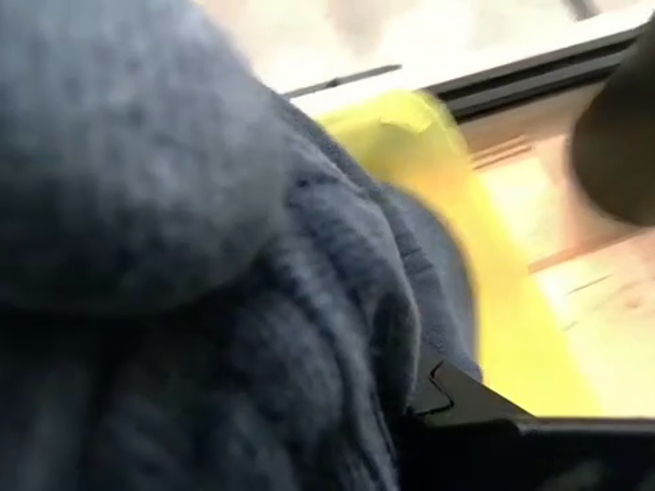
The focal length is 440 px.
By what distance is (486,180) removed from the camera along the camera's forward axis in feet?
0.84

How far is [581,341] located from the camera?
0.775 feet

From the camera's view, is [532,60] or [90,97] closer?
[90,97]

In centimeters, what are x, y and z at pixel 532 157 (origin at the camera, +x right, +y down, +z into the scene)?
(12.1, -5.2, 26.2)

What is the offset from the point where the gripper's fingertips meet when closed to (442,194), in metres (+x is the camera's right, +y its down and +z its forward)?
(0.044, -0.043, 0.091)

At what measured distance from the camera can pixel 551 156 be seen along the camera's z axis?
0.26m

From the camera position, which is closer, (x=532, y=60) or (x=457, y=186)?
(x=457, y=186)

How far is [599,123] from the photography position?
23.3 centimetres

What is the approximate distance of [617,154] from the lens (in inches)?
8.71

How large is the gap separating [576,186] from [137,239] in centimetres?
27.0

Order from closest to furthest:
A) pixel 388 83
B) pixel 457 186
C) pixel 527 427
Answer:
pixel 527 427
pixel 457 186
pixel 388 83

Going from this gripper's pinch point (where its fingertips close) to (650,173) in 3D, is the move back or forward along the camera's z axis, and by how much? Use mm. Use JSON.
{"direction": "forward", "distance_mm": 97}

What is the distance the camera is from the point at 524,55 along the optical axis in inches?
10.09

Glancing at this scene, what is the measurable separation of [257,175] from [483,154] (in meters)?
0.23

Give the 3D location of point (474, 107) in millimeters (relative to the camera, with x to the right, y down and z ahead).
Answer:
(83, -78, 252)

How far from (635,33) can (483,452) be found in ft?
1.04

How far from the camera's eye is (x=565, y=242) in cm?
25.0

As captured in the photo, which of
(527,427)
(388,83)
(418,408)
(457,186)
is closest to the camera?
(527,427)

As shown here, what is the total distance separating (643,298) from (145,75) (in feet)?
0.92

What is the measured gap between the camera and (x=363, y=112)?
194 millimetres

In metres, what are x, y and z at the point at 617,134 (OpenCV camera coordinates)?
(0.141, -0.054, 0.217)

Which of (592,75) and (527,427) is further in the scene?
(592,75)

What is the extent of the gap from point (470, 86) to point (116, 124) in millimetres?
238

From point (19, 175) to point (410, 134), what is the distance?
0.17 m

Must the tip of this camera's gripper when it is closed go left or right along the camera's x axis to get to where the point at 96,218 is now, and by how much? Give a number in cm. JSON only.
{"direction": "left", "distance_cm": 3.4}

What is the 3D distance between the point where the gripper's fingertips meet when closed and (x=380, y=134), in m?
0.11

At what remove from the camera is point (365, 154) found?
0.20 m
